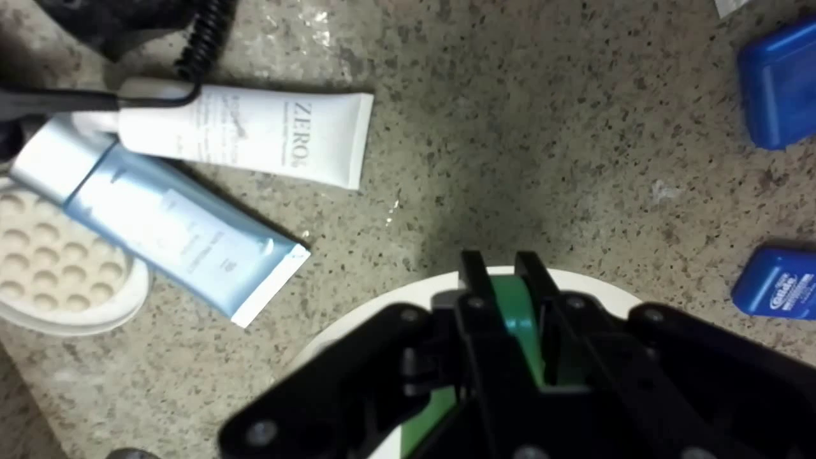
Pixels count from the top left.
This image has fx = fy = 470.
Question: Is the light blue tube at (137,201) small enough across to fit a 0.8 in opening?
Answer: no

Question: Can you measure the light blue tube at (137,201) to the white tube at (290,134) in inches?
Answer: I get 2.9 in.

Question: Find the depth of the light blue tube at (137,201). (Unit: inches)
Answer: I'd estimate 8.0 in.

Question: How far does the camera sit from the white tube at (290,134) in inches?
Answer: 7.6 in.

